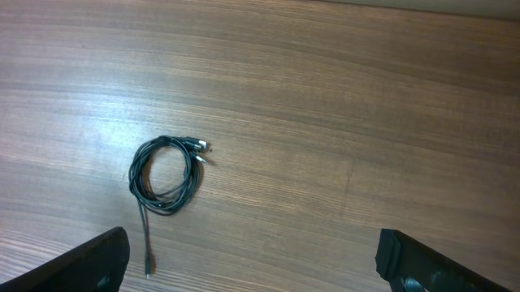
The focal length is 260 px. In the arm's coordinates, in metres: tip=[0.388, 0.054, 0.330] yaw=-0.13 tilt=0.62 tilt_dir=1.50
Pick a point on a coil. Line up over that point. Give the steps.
Coil: at (134, 178)
Where the gripper would land: (266, 205)
Error right in the picture ≈ -0.220 m
Error up in the picture ≈ 0.041 m
Picture right, in the arm's axes = (cos(yaw), sin(yaw)) = (cos(-0.13), sin(-0.13)) = (0.992, -0.130)
Picture up, in the arm's axes = (-sin(yaw), cos(yaw)) = (0.130, 0.992)
Move = error right × picture right + error up × picture up = -0.220 × (0.992, -0.130) + 0.041 × (0.130, 0.992) = (-0.213, 0.069) m
Goal = tip + move = (0.388, 0.054) + (-0.213, 0.069) = (0.175, 0.123) m
Distance to move = √((-0.213)² + 0.069²) = 0.224 m
Lined up before the move (within 0.02 m)? 0.224 ≥ 0.02, so no
